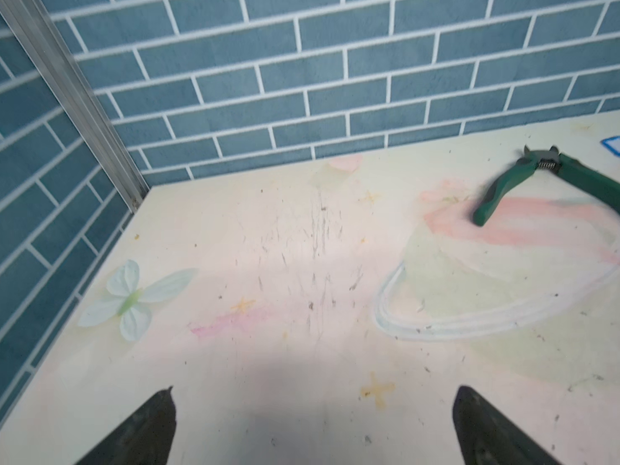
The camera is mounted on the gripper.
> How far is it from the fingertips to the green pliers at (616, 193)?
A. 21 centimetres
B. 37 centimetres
B.
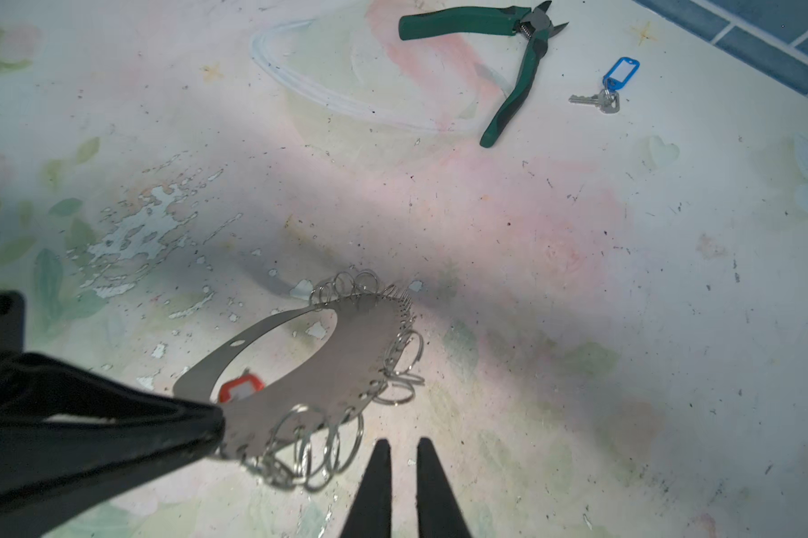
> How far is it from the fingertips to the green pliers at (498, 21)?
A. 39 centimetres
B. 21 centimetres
A.
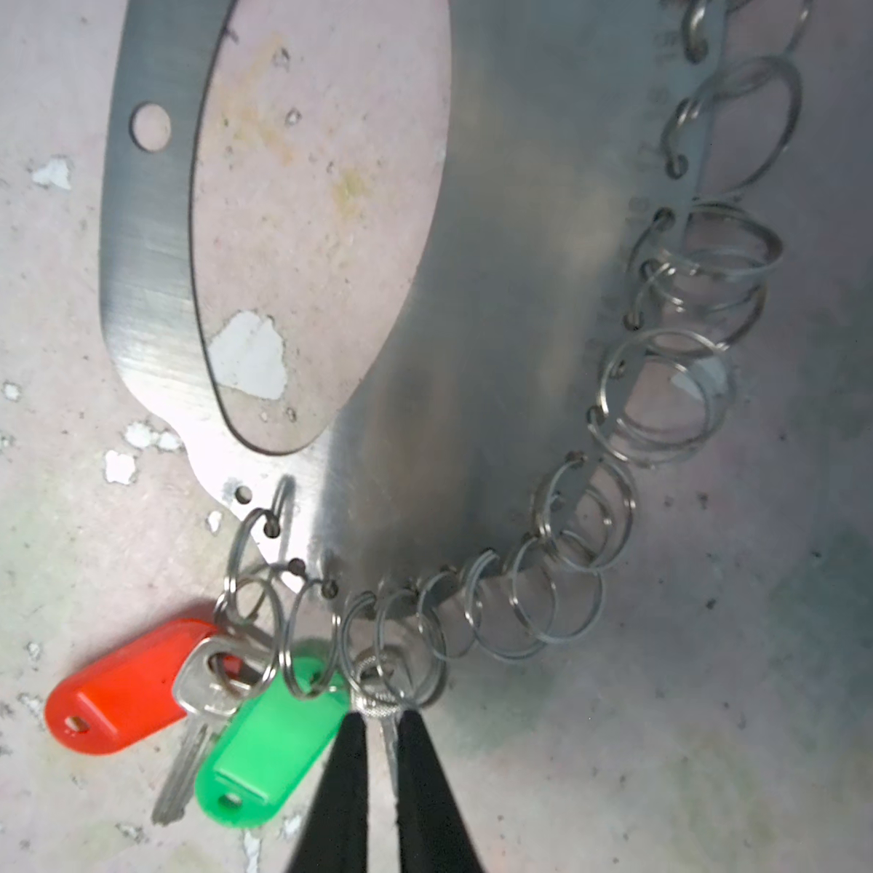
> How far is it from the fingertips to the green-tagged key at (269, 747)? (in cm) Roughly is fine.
3 centimetres.
